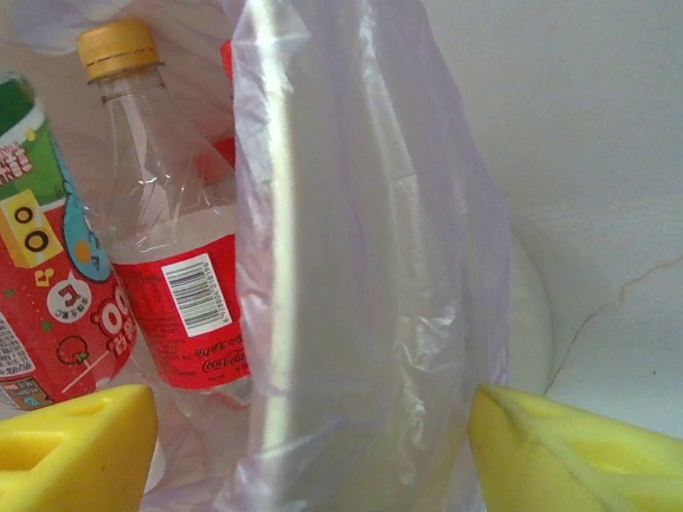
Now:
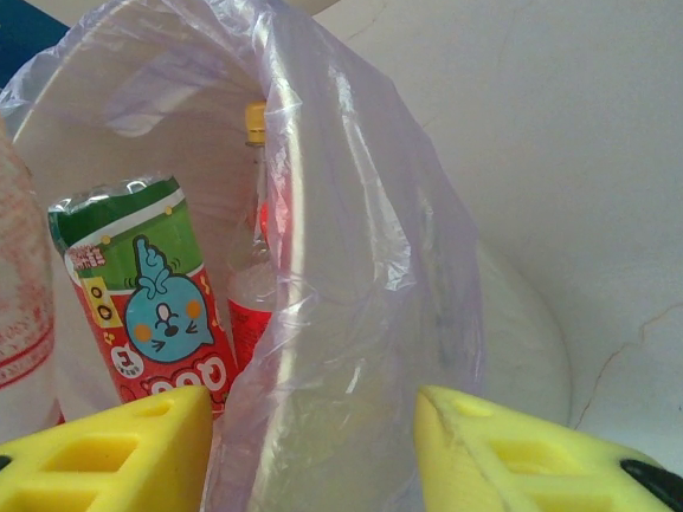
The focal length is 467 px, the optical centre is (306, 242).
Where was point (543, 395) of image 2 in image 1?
[516, 355]
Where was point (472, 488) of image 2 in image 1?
on the gripper
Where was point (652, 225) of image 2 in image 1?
[643, 179]
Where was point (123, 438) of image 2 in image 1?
on the gripper
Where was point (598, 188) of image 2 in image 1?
[588, 136]
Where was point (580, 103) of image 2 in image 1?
[576, 38]
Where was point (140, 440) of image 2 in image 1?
on the gripper
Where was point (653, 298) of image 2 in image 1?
[637, 258]
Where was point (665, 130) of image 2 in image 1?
[667, 73]
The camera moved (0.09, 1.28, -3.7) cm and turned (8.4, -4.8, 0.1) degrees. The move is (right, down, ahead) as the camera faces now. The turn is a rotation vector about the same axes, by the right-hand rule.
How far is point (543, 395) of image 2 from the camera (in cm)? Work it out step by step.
Same point in image 1: (516, 355)
Lens distortion: small
Without the rotation = (516, 355) rotated by (-8.4, 4.8, -0.1) degrees = (577, 437)
Disparity in y = 437 - 395 = 42 px
Pixels from centre = 437 - 242 = 195 px
Depth = (focal length · move down - pixels from centre · move ahead) / disparity = (467 · 1.28 - 195 · (-3.7)) / 42 = (597.76 - (-721.5)) / 42 = 1319.26 / 42 = 31.4 cm
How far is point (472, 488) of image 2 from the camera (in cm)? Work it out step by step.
Same point in image 1: it moves with the camera, so can't triangulate
Depth by eye ≈ 6.2 cm
